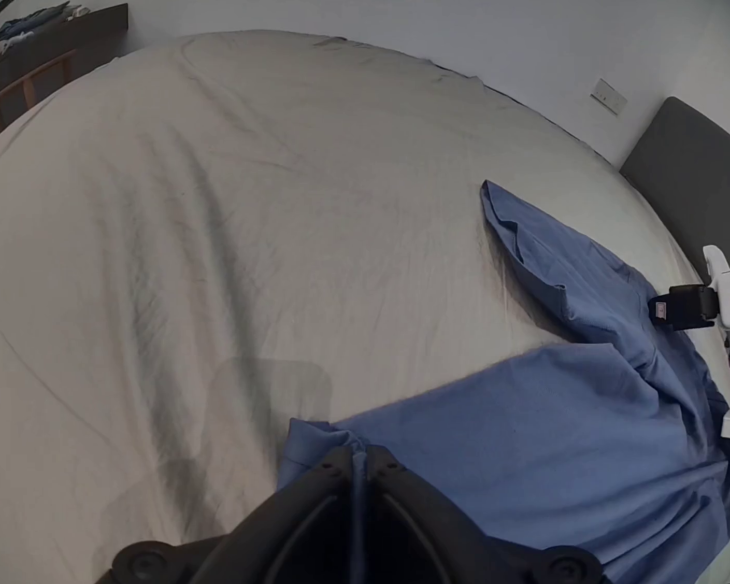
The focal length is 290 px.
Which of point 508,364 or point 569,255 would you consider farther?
point 569,255

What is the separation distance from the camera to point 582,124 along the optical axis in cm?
90.1

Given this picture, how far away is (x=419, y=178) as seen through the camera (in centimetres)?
25.3

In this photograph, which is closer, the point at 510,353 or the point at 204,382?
the point at 204,382

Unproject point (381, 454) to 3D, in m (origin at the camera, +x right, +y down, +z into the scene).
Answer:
(0.006, 0.054, 0.089)

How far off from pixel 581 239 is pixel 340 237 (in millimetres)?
272

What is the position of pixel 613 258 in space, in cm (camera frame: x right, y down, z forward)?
(29.8, -4.9, 27.3)

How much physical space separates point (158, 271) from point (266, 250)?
0.06 metres

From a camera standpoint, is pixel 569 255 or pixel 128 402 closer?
pixel 128 402

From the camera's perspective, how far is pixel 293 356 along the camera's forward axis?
0.422 feet

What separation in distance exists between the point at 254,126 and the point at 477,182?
9.15 inches

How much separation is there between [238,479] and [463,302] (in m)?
0.15

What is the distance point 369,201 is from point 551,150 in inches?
22.87

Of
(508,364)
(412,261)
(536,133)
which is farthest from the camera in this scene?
(536,133)

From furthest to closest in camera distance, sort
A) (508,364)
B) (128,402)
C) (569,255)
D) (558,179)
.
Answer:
(558,179) > (569,255) > (508,364) > (128,402)

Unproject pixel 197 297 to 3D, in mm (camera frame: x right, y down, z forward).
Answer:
(-84, 1, 133)

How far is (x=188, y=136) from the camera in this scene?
224 millimetres

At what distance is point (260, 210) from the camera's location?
180 mm

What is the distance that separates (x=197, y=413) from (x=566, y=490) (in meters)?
0.20

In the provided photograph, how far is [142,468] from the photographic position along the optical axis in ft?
0.27

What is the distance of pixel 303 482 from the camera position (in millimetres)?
72

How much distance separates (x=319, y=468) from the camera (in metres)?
0.08

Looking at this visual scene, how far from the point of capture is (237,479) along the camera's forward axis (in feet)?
0.30
